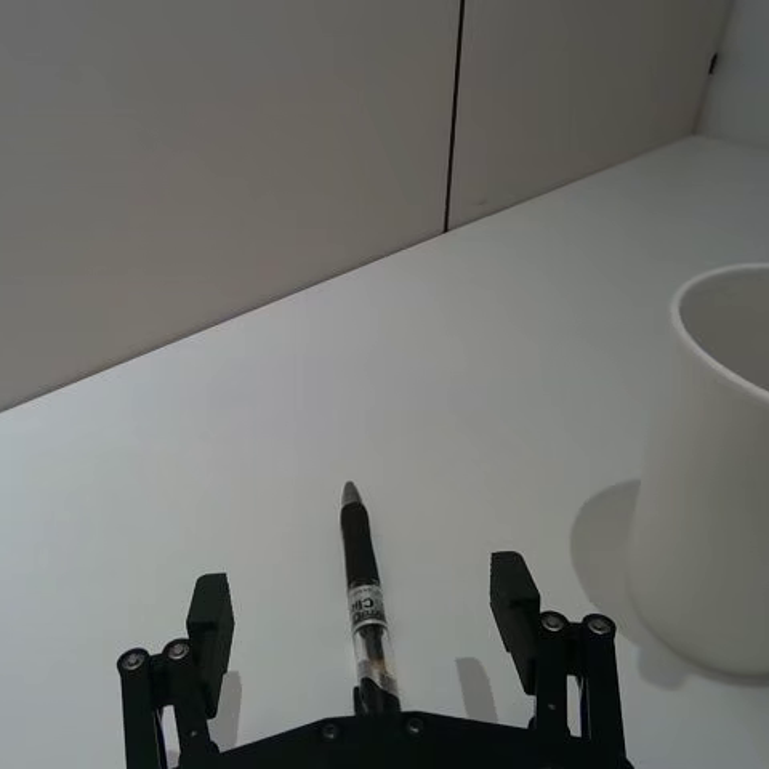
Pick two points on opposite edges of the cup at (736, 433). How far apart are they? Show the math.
True size ~ 13.5 cm
Edge pixels: (736, 266), (736, 673)
Size in the image = 673 - 266 = 407 px
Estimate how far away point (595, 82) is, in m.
0.548
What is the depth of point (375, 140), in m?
0.420
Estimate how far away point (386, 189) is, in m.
0.448
